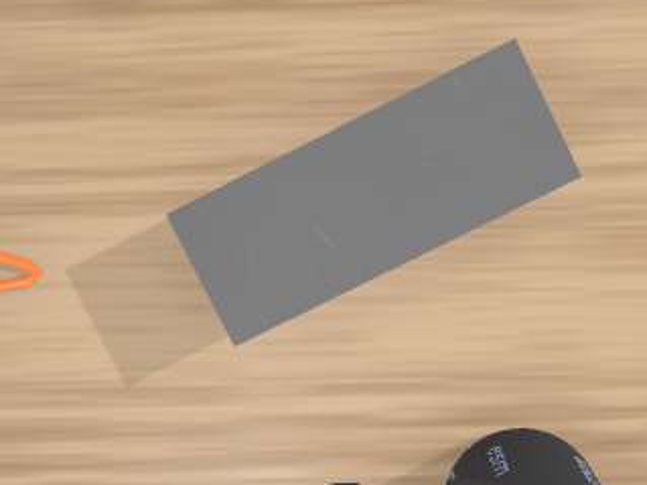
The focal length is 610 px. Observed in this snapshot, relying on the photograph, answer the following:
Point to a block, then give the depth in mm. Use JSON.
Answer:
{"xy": [376, 193], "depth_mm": 221}

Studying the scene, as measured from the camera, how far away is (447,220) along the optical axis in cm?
21.9

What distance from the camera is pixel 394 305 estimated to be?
261 millimetres

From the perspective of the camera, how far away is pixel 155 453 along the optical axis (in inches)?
11.15

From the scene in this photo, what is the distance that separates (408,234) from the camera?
221 millimetres

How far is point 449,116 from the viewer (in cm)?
21.4

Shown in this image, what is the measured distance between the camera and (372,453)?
0.887 feet

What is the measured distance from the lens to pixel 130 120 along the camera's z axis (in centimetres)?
26.5
